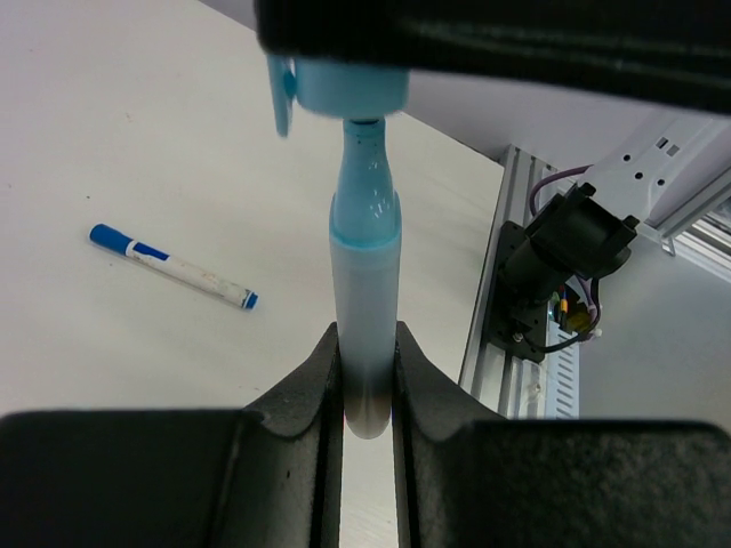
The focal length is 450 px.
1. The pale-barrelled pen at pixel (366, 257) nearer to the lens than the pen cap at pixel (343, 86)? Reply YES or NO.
NO
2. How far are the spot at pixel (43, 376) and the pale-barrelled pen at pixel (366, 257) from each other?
317 mm
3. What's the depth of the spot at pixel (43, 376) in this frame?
300 mm
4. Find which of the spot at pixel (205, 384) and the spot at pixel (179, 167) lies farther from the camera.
the spot at pixel (179, 167)
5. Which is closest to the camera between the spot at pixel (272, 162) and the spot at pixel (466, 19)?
the spot at pixel (466, 19)
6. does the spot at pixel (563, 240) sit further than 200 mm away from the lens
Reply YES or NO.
YES
